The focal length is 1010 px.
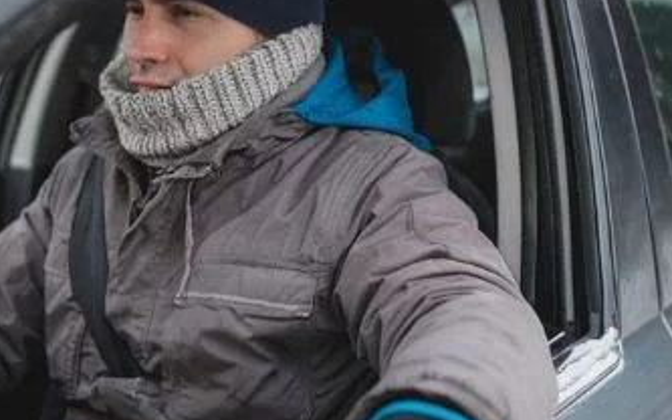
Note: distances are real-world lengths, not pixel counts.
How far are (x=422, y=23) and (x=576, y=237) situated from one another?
2.30ft

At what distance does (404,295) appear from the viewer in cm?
125

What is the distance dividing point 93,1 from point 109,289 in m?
0.67

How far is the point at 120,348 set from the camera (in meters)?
1.52

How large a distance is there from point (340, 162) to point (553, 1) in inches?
15.8

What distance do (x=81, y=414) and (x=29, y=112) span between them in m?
1.71

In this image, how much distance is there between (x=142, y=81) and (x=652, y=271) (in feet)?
2.72

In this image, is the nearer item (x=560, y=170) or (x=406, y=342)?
(x=406, y=342)

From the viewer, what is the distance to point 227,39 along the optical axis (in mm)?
1522

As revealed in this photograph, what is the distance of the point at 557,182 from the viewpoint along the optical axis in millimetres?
1524

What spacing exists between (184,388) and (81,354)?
0.24 m

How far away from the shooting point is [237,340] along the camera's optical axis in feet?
4.51

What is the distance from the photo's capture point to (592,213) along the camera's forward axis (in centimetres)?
149

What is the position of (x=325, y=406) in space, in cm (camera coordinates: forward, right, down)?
(143, -1, 28)

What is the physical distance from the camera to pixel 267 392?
1385 millimetres

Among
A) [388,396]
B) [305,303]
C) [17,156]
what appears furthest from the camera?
[17,156]

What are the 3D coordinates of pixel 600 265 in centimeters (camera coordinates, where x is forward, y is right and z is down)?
(148, 39, 8)

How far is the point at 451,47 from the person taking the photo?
6.67ft

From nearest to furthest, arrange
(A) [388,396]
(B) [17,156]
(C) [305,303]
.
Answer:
(A) [388,396]
(C) [305,303]
(B) [17,156]

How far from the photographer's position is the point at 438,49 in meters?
2.05

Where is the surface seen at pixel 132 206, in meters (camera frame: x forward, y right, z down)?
(1.53, -0.31, 0.00)

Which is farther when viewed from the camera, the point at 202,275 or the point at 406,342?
the point at 202,275

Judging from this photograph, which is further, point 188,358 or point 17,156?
point 17,156
